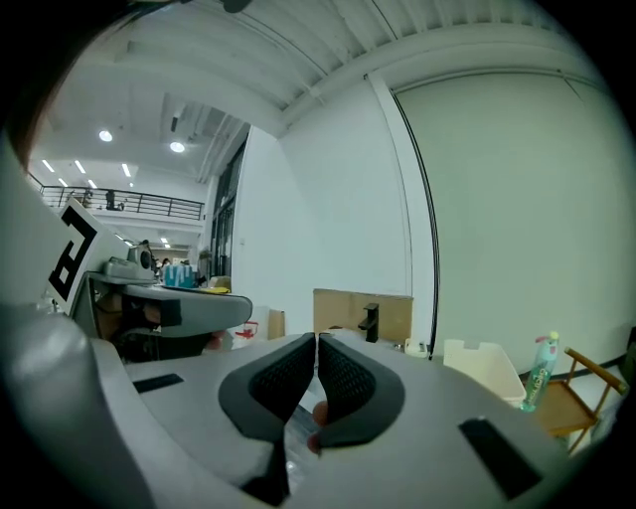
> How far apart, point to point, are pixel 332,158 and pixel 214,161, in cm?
577.6 cm
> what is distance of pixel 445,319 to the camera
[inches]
25.0 in
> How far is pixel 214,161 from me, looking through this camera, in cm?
425.1 cm
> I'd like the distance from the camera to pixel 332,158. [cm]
100.1 cm
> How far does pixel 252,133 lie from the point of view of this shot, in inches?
91.2 in
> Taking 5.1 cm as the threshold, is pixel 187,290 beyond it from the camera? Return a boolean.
true
